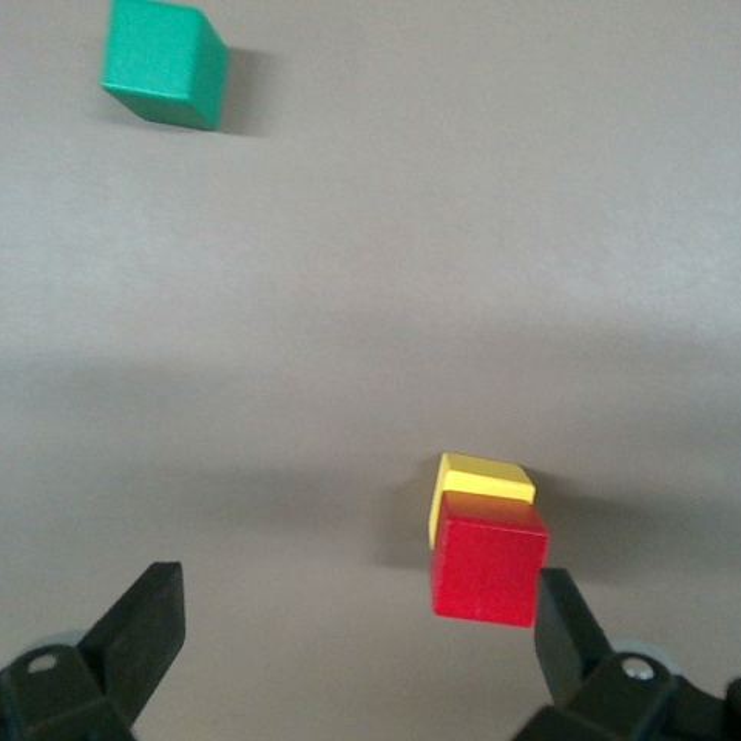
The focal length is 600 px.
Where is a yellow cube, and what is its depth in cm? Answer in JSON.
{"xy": [471, 474], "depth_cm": 33.3}
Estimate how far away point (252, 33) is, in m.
0.363
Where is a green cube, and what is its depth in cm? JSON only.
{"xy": [165, 65], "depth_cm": 32.0}
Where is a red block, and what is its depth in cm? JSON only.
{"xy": [491, 541], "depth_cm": 28.7}
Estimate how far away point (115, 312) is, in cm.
38.3
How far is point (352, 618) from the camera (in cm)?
39.2
